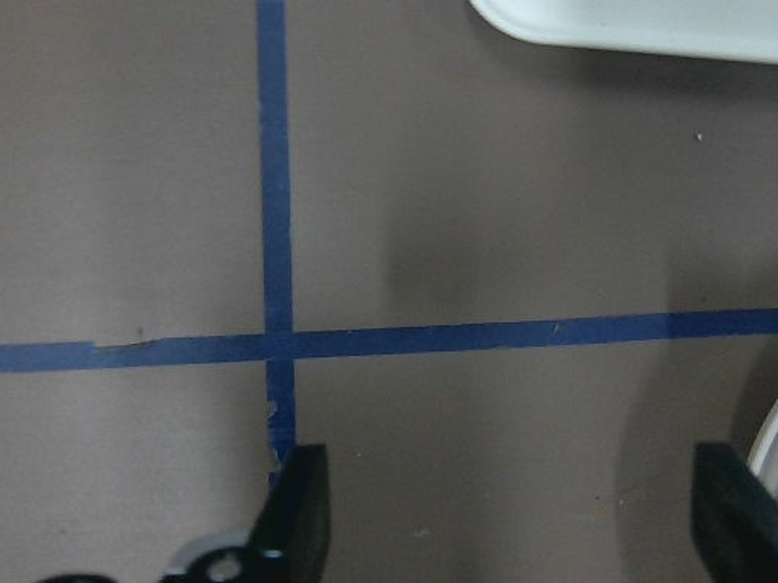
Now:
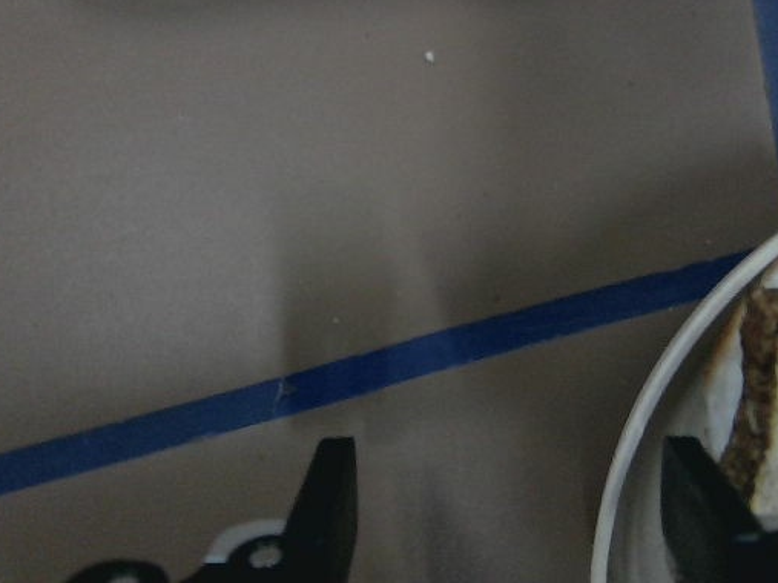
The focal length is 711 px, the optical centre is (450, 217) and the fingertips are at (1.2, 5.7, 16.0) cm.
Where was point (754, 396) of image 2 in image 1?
out of view
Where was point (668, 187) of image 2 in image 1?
out of view
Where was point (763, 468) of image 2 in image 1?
out of view
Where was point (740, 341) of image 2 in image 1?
out of view
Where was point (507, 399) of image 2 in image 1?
[693, 367]
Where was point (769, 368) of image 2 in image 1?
out of view
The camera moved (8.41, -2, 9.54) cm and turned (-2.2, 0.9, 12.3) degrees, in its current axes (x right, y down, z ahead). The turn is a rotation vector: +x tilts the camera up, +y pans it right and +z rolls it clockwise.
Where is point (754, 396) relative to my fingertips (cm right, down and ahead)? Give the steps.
Match in image 1: out of view, so can't triangulate
Depth ~ 14.8 cm
Right of the camera = (x - centre x) * depth / focal length = (754 - 450) * 14.8 / 711 = 6.3 cm
Down from the camera = (y - centre y) * depth / focal length = (396 - 217) * 14.8 / 711 = 3.7 cm
Offset = (right, down, depth) - fingertips = (6.3, 3.7, 14.8) - (1.2, 5.7, 16.0) = (5.1, -2.0, -1.2) cm
Between the fingers? no
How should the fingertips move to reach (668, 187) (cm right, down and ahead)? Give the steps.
Match in image 1: out of view, so can't triangulate
Depth ~ 18.1 cm
Right of the camera = (x - centre x) * depth / focal length = (668 - 450) * 18.1 / 711 = 5.5 cm
Down from the camera = (y - centre y) * depth / focal length = (187 - 217) * 18.1 / 711 = -0.8 cm
Offset = (right, down, depth) - fingertips = (5.5, -0.8, 18.1) - (1.2, 5.7, 16.0) = (4.3, -6.5, 2.1) cm
Between the fingers? no
